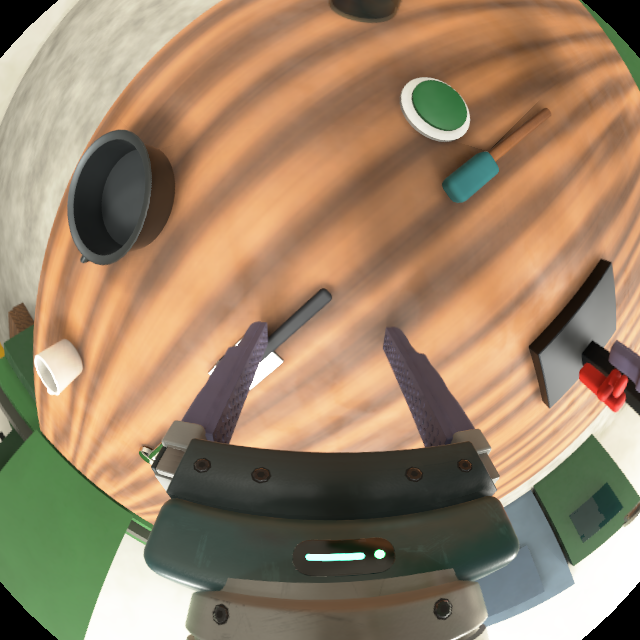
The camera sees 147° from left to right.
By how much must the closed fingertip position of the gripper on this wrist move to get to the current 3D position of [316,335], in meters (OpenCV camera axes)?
(-0.007, 0.000, 0.010)

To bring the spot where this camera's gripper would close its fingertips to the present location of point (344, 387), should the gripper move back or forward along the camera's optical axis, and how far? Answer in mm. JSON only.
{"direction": "forward", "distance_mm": 27}

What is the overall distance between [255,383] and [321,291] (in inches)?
3.65

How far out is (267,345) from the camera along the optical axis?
0.558 ft

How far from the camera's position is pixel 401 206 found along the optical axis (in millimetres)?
143

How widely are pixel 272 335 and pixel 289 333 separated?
1.2 centimetres

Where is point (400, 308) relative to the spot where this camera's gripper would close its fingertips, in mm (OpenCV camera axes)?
(52, -19, 1)

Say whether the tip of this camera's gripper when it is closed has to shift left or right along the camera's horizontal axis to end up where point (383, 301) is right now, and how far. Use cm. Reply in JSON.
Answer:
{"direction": "right", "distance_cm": 3.9}

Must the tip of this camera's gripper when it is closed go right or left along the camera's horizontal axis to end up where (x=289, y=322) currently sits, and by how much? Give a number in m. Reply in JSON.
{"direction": "left", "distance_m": 0.025}

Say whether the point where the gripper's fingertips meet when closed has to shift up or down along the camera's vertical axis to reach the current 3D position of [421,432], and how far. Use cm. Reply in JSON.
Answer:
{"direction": "down", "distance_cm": 3.8}

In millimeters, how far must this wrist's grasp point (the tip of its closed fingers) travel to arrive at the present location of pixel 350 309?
25

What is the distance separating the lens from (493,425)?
0.219 metres

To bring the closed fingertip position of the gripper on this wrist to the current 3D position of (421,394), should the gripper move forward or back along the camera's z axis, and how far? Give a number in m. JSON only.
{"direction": "back", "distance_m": 0.068}

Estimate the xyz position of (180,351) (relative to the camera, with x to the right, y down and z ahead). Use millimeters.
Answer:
(-118, 27, 186)

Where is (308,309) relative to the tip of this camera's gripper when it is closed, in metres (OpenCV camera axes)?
(-0.012, -0.017, -0.006)

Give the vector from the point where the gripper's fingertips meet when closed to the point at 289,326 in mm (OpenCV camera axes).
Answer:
(-25, -6, -2)

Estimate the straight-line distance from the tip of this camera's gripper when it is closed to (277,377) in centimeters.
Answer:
5.7

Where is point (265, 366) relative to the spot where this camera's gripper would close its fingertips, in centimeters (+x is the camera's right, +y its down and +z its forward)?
(-4.6, 2.5, 1.7)

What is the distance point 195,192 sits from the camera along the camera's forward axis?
0.140m
